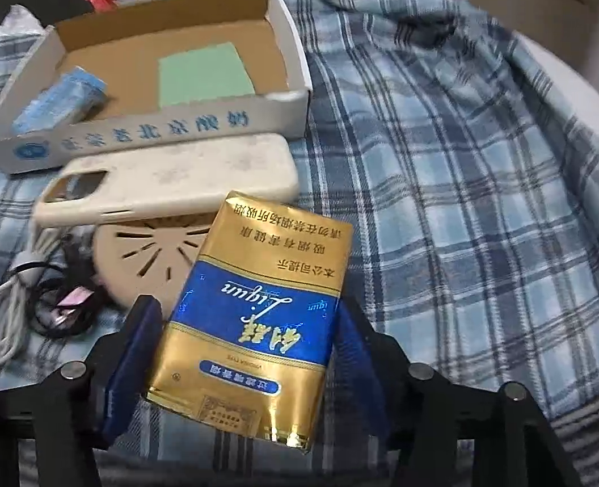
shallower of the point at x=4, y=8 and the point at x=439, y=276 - The point at x=439, y=276.
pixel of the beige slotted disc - x=148, y=259
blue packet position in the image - x=57, y=105
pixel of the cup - Not in the image.
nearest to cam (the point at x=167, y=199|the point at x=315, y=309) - The point at x=315, y=309.
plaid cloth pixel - x=471, y=173
